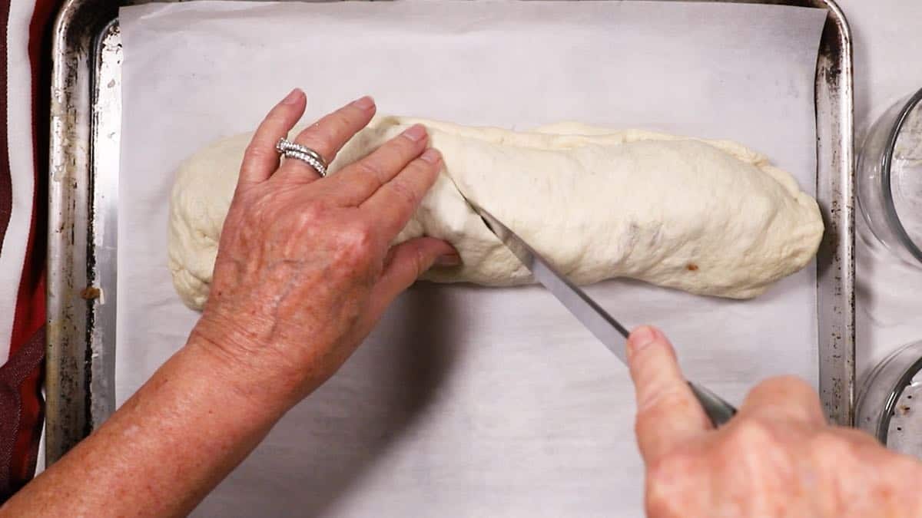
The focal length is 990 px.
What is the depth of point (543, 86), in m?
0.64
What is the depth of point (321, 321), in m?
0.51
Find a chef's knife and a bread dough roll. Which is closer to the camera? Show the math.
Chef's knife: pixel (591, 311), depth ~ 48.4 cm
Bread dough roll: pixel (556, 209), depth ~ 56.6 cm
Compare the depths: 48.4 < 56.6
Closer: chef's knife
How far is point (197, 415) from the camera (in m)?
0.50
